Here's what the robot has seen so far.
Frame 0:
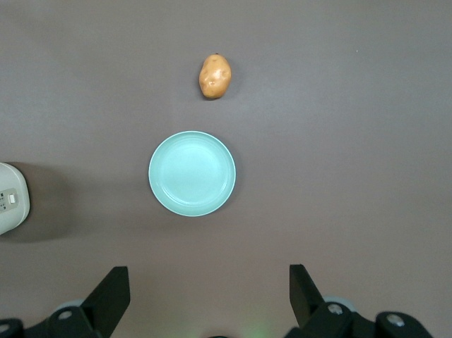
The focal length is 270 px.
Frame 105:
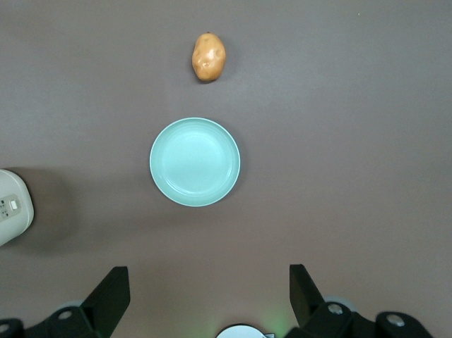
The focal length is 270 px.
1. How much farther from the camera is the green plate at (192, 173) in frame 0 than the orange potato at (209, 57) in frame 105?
108 millimetres
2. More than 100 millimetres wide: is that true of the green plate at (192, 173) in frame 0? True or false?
true
